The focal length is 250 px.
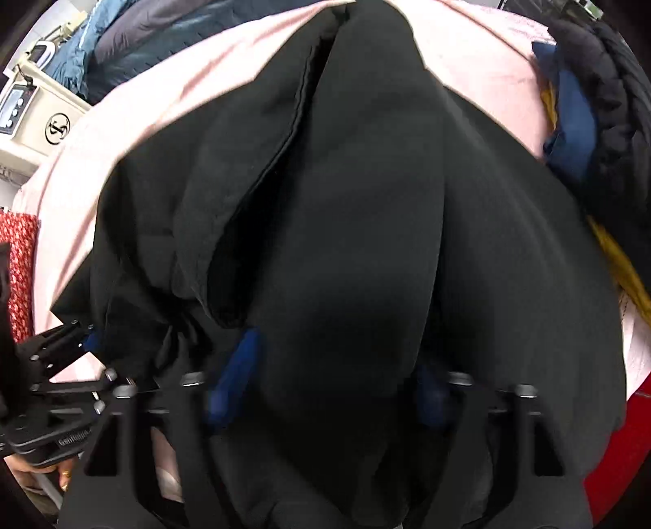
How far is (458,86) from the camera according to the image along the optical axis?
0.683 ft

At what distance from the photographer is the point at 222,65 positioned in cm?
24.2

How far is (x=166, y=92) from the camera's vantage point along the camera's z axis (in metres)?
0.248

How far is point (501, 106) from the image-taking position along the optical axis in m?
0.202

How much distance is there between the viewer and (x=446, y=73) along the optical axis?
21.1cm

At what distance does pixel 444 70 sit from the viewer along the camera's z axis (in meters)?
0.211

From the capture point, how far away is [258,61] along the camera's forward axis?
0.789 feet

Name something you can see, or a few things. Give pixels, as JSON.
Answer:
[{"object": "red patterned cloth", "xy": [16, 269]}, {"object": "white machine", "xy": [37, 118]}]
